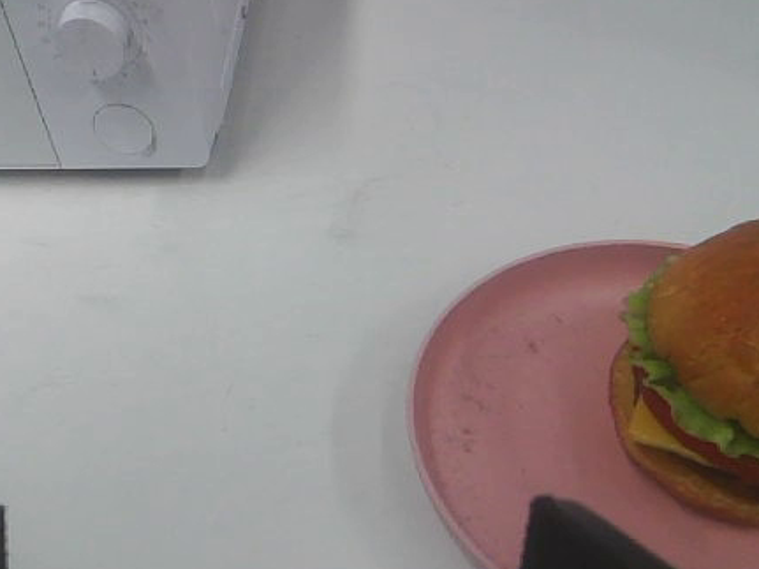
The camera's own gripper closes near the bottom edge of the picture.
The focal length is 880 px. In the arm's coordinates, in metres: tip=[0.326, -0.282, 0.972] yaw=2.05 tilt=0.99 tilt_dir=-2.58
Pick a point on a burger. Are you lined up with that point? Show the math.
Burger: at (740, 362)
Where the gripper would land if it went straight down: below the picture
Error right in the picture ~ 0.155 m
Error up in the picture ~ 0.129 m
Picture right, in the arm's axes = (cos(yaw), sin(yaw)) = (cos(2.05), sin(2.05)) = (-0.461, 0.887)
Picture up, in the arm's axes = (-sin(yaw), cos(yaw)) = (-0.887, -0.461)
Move = error right * picture right + error up * picture up = 0.155 * (-0.461, 0.887) + 0.129 * (-0.887, -0.461) = (-0.186, 0.078) m
Target = tip + move = (0.326, -0.282) + (-0.186, 0.078) = (0.140, -0.204) m
Length of the move = sqrt((-0.186)**2 + 0.078**2) = 0.202 m
Lined up (within 0.02 m)? 0.202 >= 0.02, so no
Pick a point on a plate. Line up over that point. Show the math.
Plate: at (518, 388)
Where the gripper would land if it went straight down: below the picture
Error right in the picture ~ 0.099 m
Error up in the picture ~ 0.178 m
Picture right, in the arm's axes = (cos(yaw), sin(yaw)) = (cos(2.05), sin(2.05)) = (-0.461, 0.887)
Picture up, in the arm's axes = (-sin(yaw), cos(yaw)) = (-0.887, -0.461)
Move = error right * picture right + error up * picture up = 0.099 * (-0.461, 0.887) + 0.178 * (-0.887, -0.461) = (-0.204, 0.006) m
Target = tip + move = (0.326, -0.282) + (-0.204, 0.006) = (0.122, -0.276) m
Length of the move = sqrt((-0.204)**2 + 0.006**2) = 0.204 m
Lined up already (within 0.02 m)? 0.204 >= 0.02, so no
